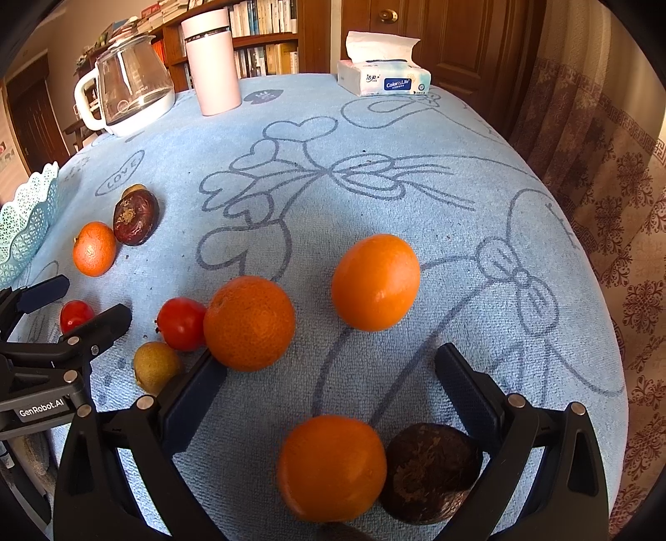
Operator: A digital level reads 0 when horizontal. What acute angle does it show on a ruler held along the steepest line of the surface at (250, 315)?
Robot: Roughly 11 deg.
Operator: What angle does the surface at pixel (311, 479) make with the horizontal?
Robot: Roughly 22 deg.
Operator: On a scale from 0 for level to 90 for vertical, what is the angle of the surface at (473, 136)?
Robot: Roughly 0 deg.
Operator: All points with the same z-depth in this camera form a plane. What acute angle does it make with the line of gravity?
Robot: Roughly 56 deg.
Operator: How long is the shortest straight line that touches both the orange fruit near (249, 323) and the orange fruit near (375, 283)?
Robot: Roughly 1.7 centimetres.
